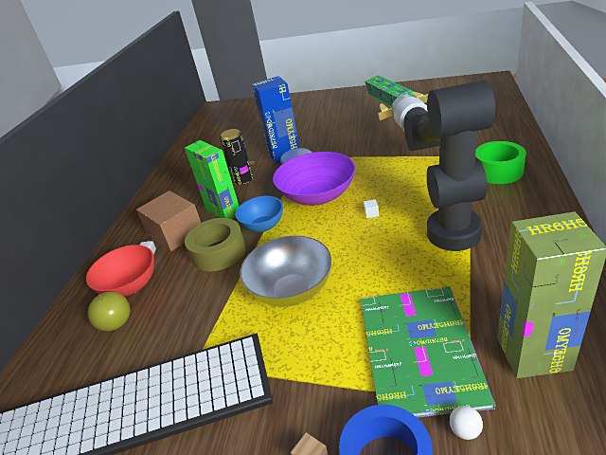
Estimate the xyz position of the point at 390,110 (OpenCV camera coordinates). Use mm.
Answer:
(212, -283, 1150)

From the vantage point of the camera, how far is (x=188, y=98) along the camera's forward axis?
1.59 meters

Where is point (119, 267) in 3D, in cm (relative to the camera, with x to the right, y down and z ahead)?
(-38.0, 8.3, 98.4)

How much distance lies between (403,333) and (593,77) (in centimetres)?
63.9

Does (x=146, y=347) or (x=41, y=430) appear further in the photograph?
(x=146, y=347)

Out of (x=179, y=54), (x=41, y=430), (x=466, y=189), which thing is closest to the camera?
(x=41, y=430)

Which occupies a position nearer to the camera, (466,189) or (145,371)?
(145,371)

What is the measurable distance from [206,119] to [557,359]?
127.1cm

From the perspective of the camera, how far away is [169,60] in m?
1.47

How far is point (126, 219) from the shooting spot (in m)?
1.16

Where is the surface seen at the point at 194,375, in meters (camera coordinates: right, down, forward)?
(-0.166, 0.227, 0.728)

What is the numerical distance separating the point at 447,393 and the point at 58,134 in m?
0.89

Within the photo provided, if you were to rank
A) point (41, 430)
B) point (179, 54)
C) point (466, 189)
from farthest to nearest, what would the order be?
point (179, 54), point (466, 189), point (41, 430)

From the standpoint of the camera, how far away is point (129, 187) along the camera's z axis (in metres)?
1.23

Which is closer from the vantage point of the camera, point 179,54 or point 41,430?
point 41,430

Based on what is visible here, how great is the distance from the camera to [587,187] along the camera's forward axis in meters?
0.95

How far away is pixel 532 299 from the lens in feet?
1.85

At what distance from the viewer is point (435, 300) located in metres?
0.78

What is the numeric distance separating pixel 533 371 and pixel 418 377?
0.15 metres

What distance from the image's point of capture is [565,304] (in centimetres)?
57.3

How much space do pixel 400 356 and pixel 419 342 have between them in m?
0.04

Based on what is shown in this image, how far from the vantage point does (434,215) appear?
914mm

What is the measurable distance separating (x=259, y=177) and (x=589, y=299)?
2.688 ft
